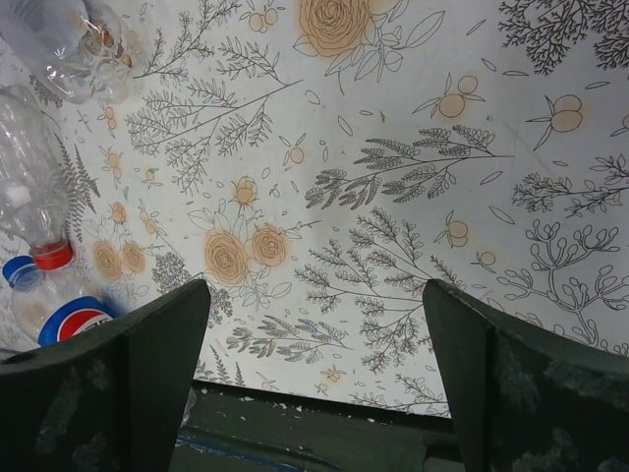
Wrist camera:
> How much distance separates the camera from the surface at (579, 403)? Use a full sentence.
The scene depth at the surface at (579, 403) is 2.4 inches.
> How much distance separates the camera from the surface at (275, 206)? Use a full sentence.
The scene depth at the surface at (275, 206) is 9.6 inches.
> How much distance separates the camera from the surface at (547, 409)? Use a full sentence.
The scene depth at the surface at (547, 409) is 2.7 inches.
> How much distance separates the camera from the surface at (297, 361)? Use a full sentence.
The scene depth at the surface at (297, 361) is 10.7 inches.
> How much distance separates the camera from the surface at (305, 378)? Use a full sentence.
The scene depth at the surface at (305, 378) is 10.8 inches.
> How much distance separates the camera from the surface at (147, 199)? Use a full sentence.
The scene depth at the surface at (147, 199) is 11.8 inches.
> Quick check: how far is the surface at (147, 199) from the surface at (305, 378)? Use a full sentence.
The vector from the surface at (147, 199) to the surface at (305, 378) has a length of 7.2 inches.
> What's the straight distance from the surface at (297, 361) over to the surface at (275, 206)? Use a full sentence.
The distance separating the surface at (297, 361) and the surface at (275, 206) is roughly 4.4 inches.
